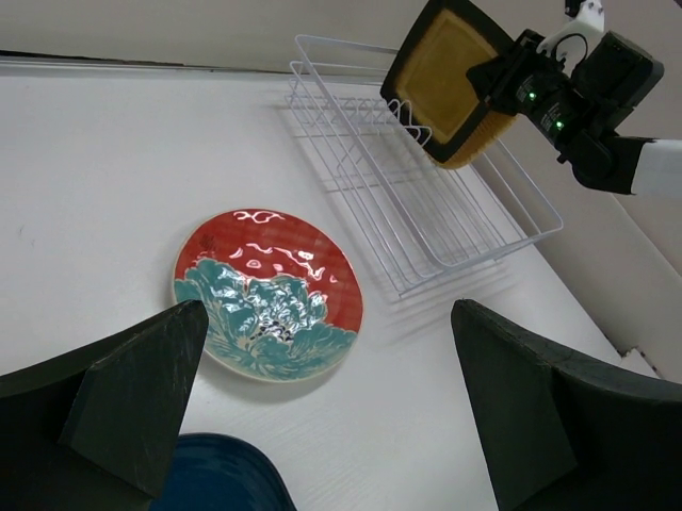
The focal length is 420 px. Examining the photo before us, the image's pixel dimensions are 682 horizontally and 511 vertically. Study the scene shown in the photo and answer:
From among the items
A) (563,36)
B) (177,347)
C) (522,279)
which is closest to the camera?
(177,347)

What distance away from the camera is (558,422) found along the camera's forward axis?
78 mm

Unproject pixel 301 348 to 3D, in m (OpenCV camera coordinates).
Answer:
(-0.046, 0.092, 0.442)

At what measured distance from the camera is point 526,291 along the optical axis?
0.70m

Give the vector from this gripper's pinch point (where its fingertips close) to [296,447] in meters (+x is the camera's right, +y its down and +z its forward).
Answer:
(-0.040, 0.163, 0.250)

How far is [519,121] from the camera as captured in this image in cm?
79.6

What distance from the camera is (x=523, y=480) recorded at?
9.3 centimetres

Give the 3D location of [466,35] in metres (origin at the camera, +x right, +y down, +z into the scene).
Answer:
(0.175, -0.324, 0.592)

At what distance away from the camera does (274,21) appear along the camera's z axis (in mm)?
660

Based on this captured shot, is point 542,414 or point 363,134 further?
point 363,134

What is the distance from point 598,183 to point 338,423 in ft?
1.25

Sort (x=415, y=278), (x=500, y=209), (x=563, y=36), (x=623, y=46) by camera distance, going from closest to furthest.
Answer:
(x=623, y=46), (x=563, y=36), (x=415, y=278), (x=500, y=209)

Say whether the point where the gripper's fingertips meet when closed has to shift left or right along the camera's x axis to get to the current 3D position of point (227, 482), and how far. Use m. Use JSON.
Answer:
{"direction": "left", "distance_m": 0.090}

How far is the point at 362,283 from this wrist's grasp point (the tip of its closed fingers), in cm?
39.9

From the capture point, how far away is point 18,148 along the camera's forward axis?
433 mm

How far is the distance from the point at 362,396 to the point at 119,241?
1.006 ft

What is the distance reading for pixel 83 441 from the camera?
8.1cm

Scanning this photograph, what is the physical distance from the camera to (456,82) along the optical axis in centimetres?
61.8

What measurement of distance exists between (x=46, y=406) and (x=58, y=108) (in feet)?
1.76

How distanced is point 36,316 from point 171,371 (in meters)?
0.32

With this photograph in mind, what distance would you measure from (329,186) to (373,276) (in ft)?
0.51

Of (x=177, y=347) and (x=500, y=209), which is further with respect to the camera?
(x=500, y=209)

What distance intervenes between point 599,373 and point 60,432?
0.332 feet

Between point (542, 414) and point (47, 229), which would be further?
point (47, 229)

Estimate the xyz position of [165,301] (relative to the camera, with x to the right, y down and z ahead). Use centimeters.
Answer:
(-17.9, 4.0, 41.7)

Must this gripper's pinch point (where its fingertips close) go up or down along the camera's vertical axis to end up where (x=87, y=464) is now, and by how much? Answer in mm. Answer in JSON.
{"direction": "down", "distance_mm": 24}

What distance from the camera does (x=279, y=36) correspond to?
27.19 inches
